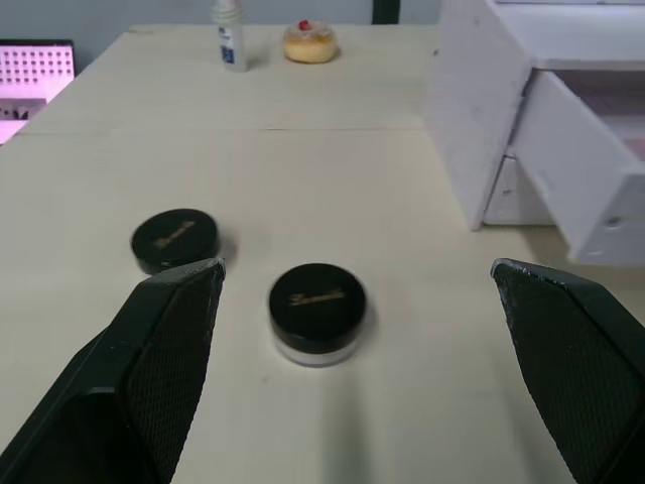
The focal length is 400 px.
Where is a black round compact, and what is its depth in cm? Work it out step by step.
Location: (177, 237)
Endpoints: (133, 250), (216, 226)
Span in the image = sqrt((216 - 133)^2 + (250 - 226)^2) = 86 px
Physical span ≈ 5.5 cm
Distance = focal length * physical span / span in the image = 400 * 5.5 / 86 = 25.6 cm
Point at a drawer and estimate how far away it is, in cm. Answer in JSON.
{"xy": [578, 140], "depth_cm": 19.0}
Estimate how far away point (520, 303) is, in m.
0.089
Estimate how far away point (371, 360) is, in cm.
22.4
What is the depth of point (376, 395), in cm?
20.8
